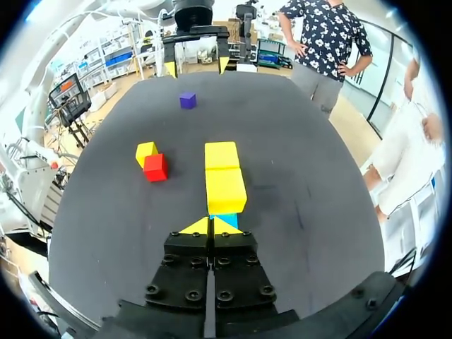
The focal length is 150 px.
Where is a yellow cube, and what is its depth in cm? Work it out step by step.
Pixel: (224, 185)
Edge pixels: (207, 192), (245, 190)
Span in pixels = √((245 − 207)² + (192 − 190)²) = 38 px
Real span ≈ 2.9 cm
Depth = focal length × real span ÷ span in pixels = 150 × 2.9 ÷ 38 = 11.4 cm
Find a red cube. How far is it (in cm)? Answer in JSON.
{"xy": [156, 167], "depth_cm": 20.5}
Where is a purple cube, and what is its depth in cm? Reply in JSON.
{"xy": [187, 98], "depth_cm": 32.8}
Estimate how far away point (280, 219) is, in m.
0.181
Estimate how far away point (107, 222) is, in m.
0.175
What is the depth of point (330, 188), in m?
0.204
